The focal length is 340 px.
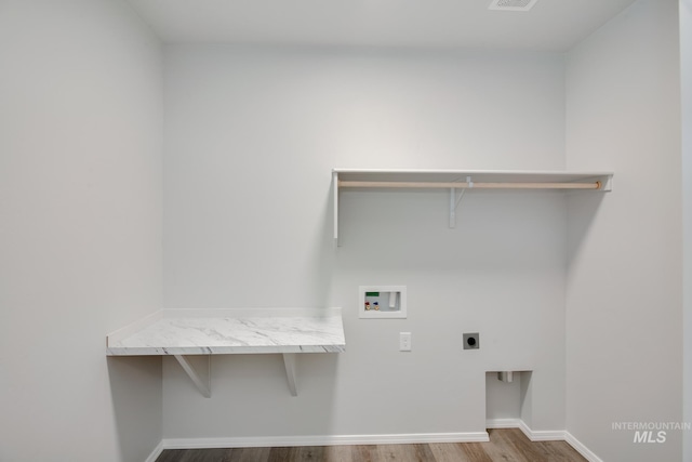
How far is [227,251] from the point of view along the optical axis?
211cm

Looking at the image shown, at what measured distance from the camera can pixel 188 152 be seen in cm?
211

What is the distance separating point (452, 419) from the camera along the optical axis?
2164 millimetres

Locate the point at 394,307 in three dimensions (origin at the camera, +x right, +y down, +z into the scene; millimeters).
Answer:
(308, 492, 2186)

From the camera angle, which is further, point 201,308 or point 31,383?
point 201,308

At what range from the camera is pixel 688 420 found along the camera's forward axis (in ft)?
4.77

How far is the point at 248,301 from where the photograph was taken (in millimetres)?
2105

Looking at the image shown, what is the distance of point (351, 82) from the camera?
2.15 meters

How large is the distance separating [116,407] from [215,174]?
132cm

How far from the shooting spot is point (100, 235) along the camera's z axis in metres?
1.52

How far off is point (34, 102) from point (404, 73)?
185cm

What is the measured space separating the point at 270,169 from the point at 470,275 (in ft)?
4.73

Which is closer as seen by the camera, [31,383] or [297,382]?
[31,383]

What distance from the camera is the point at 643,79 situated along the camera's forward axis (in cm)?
168

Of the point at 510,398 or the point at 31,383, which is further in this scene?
the point at 510,398

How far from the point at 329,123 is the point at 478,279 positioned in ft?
4.52

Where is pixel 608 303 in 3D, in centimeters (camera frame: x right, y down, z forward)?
(144, 40, 188)

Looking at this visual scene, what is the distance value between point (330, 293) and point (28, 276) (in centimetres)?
141

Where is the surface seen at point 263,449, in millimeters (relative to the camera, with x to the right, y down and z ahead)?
(-503, 1329, 2076)

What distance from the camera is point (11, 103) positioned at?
3.57 feet

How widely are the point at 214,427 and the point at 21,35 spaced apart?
2118 mm
